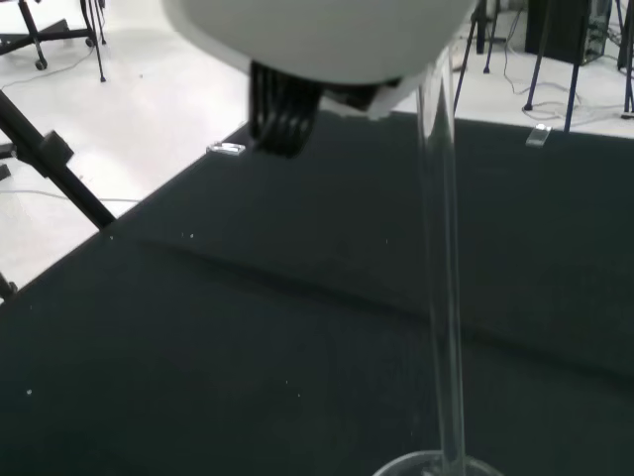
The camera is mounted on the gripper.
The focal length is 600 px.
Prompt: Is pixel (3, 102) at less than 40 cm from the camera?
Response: no

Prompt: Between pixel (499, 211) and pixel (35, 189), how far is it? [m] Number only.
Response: 1.961

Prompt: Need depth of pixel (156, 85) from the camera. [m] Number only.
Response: 2.929

